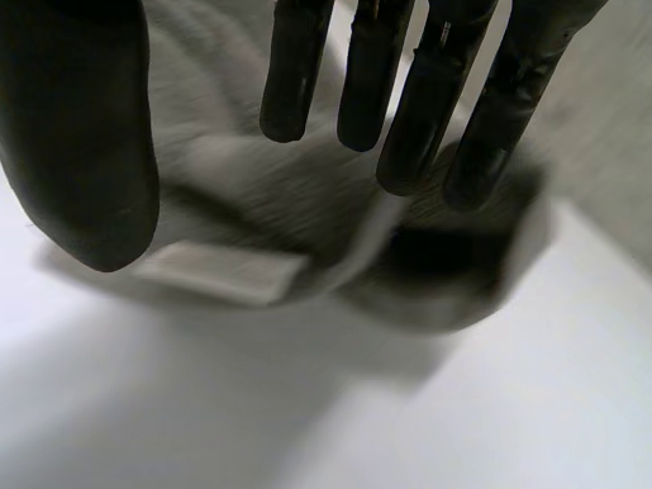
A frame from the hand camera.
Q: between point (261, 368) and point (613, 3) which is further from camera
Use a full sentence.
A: Given point (261, 368) and point (613, 3), the farther one from the lens is point (613, 3).
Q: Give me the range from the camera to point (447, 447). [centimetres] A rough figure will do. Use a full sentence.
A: From the viewpoint of this photo, point (447, 447) is 34 centimeters away.
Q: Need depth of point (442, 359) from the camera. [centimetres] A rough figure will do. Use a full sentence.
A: In camera coordinates, point (442, 359) has a depth of 39 centimeters.
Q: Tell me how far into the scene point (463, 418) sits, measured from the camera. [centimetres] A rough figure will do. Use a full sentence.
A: Point (463, 418) sits 36 centimeters from the camera.
